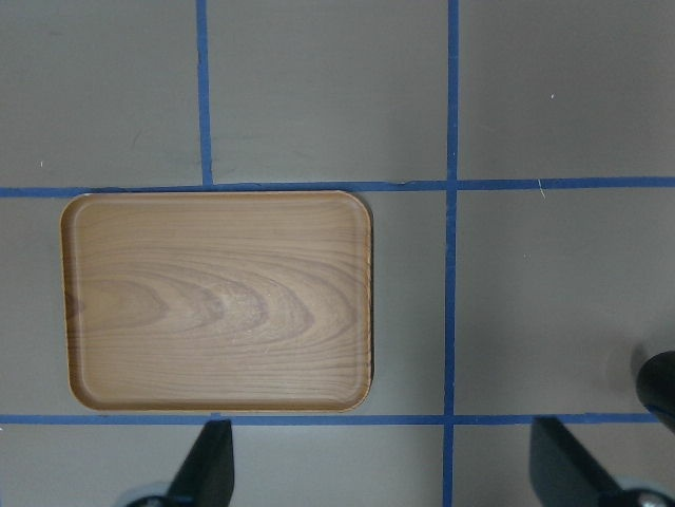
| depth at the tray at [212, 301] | 50.1 centimeters |
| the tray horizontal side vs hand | left |
